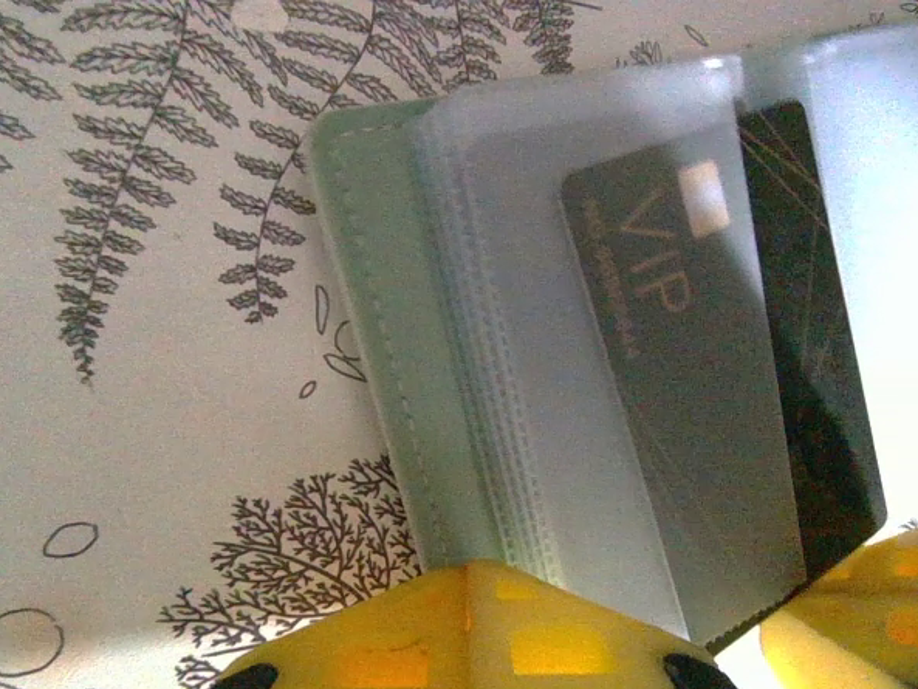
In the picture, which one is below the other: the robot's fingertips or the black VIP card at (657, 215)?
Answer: the robot's fingertips
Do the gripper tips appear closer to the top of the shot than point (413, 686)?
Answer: yes
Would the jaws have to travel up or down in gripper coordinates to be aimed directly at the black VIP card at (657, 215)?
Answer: up
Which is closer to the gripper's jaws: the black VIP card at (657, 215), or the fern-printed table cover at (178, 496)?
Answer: the fern-printed table cover
